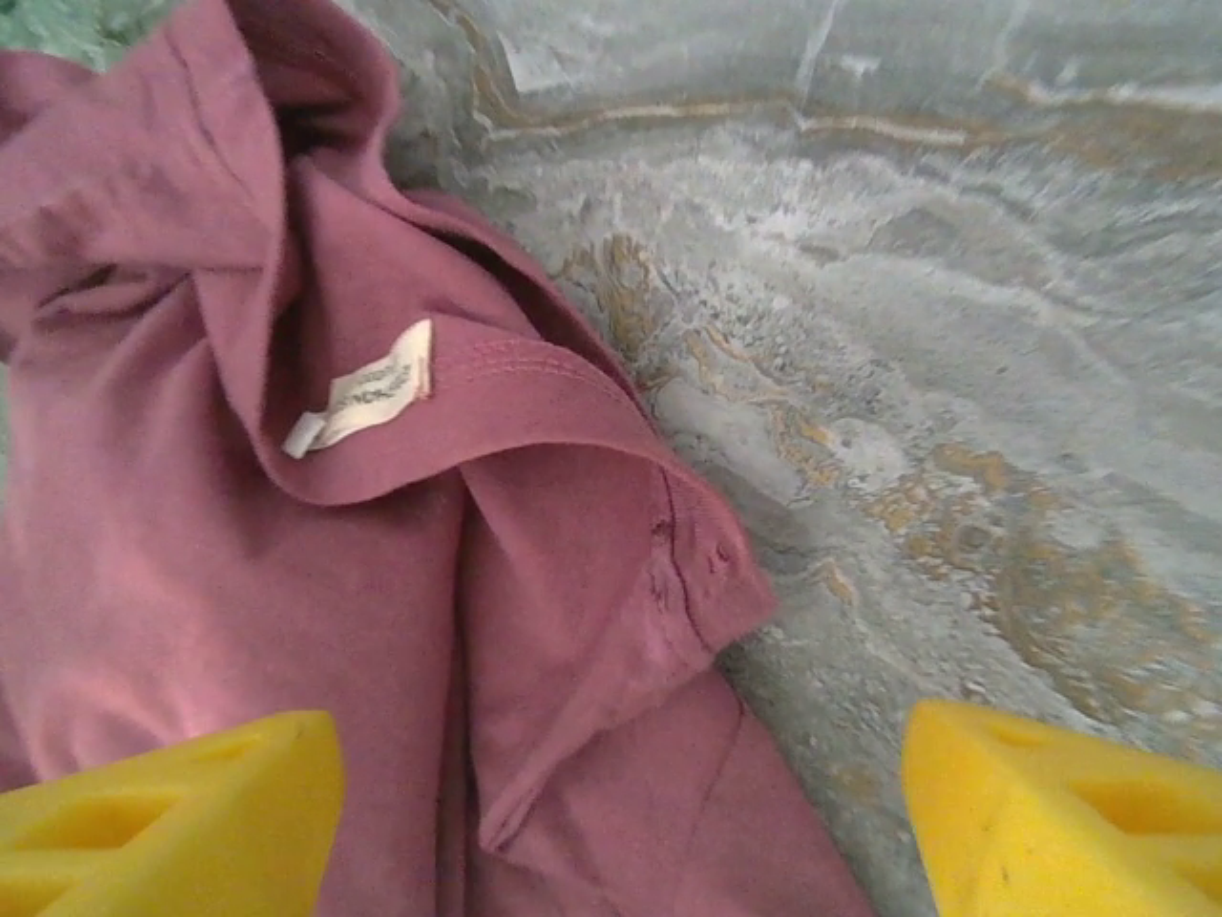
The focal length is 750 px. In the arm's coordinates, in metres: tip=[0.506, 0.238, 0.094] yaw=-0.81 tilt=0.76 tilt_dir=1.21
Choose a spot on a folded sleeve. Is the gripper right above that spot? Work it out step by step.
Folded sleeve: at (669, 574)
Going straight down, the gripper lands at: (739, 700)
Gap right in the picture ≈ -0.005 m
Gap up in the picture ≈ 0.024 m
Picture right, in the arm's axes = (cos(yaw), sin(yaw)) = (cos(-0.81), sin(-0.81)) = (0.689, -0.724)
Picture up, in the arm's axes = (-sin(yaw), cos(yaw)) = (0.724, 0.689)
Move = gap right × picture right + gap up × picture up = -0.005 × (0.689, -0.724) + 0.024 × (0.724, 0.689) = (0.014, 0.020) m
Goal = tip + move = (0.506, 0.238) + (0.014, 0.020) = (0.520, 0.258) m
Length of the move = √(0.014² + 0.020²) = 0.024 m
Lined up (within 0.02 m)? 0.024 ≥ 0.02, so no
